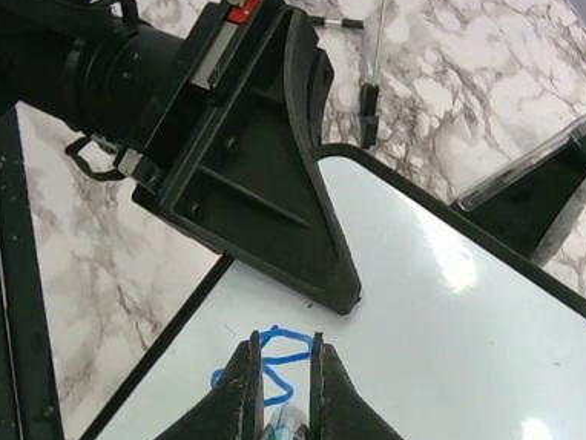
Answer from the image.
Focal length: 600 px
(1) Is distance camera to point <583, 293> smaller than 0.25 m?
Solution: No.
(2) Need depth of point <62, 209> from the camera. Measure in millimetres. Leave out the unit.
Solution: 595
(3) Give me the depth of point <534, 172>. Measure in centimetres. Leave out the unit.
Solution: 48.1
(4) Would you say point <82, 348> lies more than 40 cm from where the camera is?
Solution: Yes.
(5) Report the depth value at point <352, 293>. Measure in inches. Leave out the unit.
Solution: 8.7
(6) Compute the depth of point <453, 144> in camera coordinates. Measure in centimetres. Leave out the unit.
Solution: 68.6
